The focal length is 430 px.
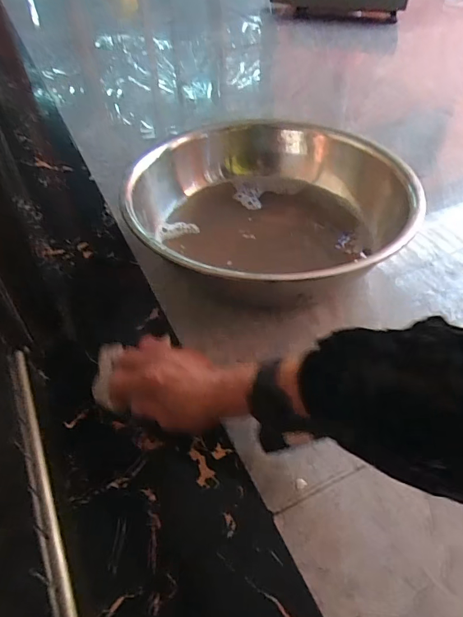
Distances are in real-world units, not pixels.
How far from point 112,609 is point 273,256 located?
1.484ft

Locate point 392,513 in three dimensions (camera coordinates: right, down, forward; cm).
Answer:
(14.3, 18.3, 37.9)

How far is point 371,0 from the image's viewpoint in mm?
1509

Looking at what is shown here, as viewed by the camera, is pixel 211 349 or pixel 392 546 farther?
pixel 211 349

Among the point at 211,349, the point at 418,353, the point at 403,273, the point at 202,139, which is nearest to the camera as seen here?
the point at 418,353

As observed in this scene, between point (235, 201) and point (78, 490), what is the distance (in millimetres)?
470

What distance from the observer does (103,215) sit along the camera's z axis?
72.9cm

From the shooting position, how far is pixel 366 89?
3.520 feet

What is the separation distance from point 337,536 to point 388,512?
2.03 inches

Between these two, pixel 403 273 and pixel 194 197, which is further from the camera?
pixel 194 197

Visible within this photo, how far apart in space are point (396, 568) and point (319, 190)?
53.5cm

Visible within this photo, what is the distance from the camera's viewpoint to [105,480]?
408mm

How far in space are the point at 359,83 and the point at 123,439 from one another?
114.4 cm

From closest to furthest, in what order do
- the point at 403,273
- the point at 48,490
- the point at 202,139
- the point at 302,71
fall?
1. the point at 48,490
2. the point at 403,273
3. the point at 202,139
4. the point at 302,71

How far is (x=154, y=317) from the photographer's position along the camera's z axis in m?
0.552

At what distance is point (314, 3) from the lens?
1524mm

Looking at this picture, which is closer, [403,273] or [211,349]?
[211,349]

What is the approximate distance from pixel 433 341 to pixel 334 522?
0.199m

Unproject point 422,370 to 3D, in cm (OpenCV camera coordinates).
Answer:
(12.1, 3.9, 26.9)

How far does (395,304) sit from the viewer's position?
1.862ft

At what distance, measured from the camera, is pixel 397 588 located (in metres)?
0.344

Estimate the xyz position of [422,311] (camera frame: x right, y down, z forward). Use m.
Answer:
(0.253, 0.004, 0.563)

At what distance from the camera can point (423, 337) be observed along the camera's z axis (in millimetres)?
292
